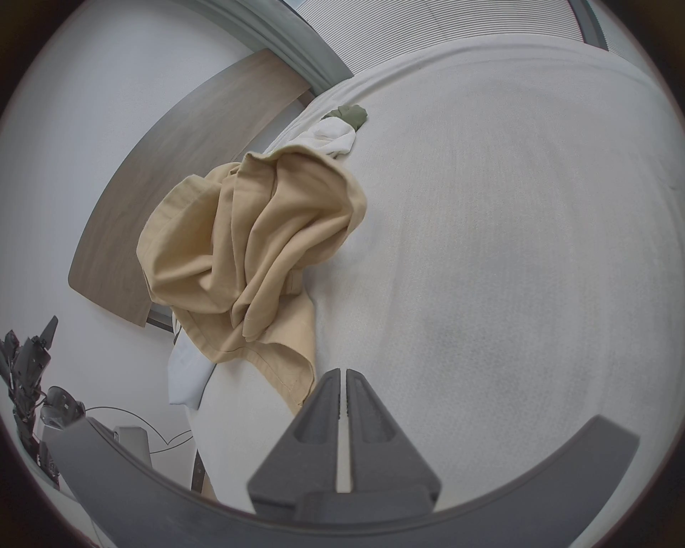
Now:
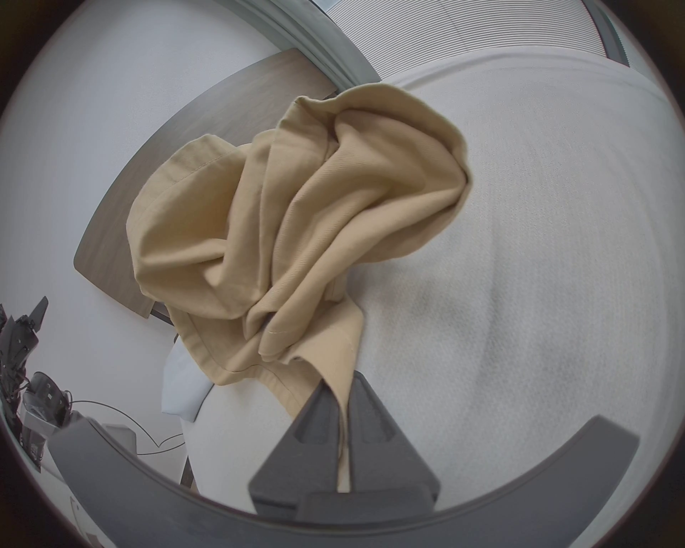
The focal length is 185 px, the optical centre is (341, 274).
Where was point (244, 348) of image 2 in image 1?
[232, 334]
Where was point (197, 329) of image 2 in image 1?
[196, 323]
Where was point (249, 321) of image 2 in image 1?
[234, 313]
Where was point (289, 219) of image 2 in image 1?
[250, 244]
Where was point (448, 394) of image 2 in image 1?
[362, 353]
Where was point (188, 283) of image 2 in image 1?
[188, 290]
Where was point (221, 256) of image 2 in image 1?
[209, 268]
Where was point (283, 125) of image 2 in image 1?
[239, 175]
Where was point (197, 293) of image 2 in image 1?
[195, 296]
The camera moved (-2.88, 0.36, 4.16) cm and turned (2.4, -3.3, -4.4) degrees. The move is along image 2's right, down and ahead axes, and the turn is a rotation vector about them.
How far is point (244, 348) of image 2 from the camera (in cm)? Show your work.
Match in image 1: (232, 334)
Lens distortion: too large to triangulate
Depth ≈ 11.0 cm
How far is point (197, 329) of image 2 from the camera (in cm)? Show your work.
Match in image 1: (196, 323)
Lens distortion: too large to triangulate
Depth ≈ 10.1 cm
